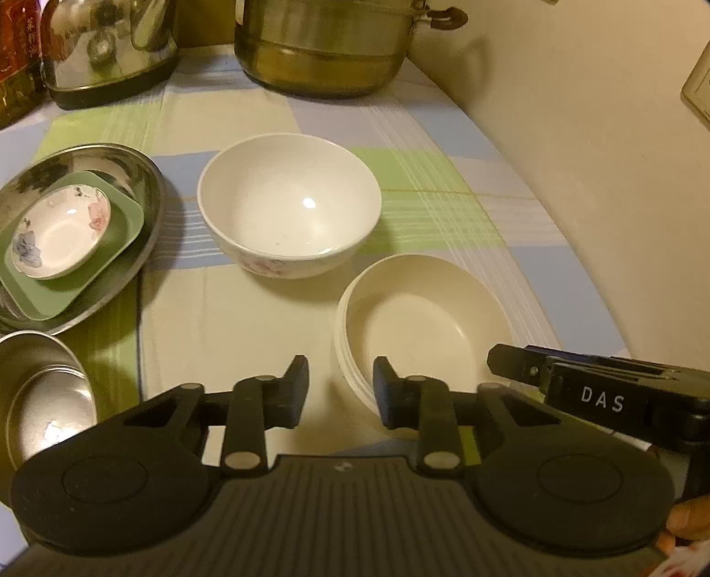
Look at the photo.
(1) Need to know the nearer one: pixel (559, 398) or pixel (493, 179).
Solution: Pixel (559, 398).
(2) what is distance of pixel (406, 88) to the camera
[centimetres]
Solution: About 49.7 centimetres.
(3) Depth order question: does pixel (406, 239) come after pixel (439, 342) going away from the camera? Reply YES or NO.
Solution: YES.
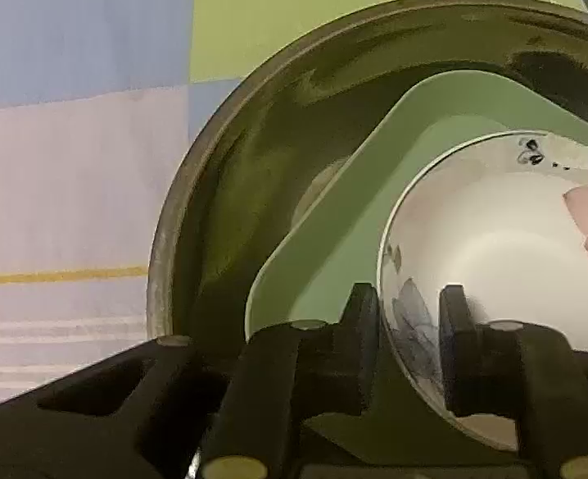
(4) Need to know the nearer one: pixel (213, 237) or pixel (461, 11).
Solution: Pixel (213, 237).
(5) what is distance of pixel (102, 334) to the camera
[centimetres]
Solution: About 18.7 centimetres.
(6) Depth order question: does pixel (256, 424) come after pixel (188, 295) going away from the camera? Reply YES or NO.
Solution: NO.
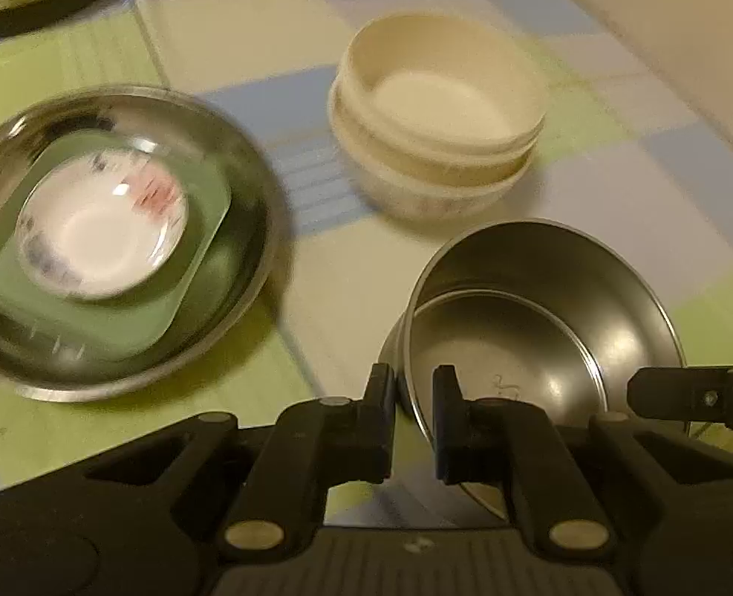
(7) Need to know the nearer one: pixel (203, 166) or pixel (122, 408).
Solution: Pixel (122, 408).
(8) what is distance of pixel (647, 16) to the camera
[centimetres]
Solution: About 48.8 centimetres.
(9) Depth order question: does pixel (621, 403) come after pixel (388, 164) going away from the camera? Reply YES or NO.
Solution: NO.
